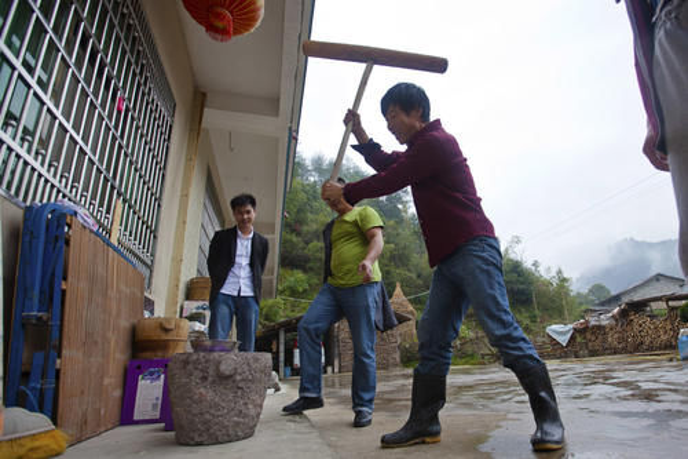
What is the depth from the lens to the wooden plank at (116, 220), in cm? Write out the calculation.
Edge pixels: (119, 197), (112, 243)
True size parallel to the image plane ≈ 31.4 cm
Size in pixels = √((119 - 112)² + (243 - 197)²) = 47 px
Focal length ≈ 420 px
Distance from the camera = focal length · true size / size in pixels = 420 · 31.4 / 47 = 280.6 cm
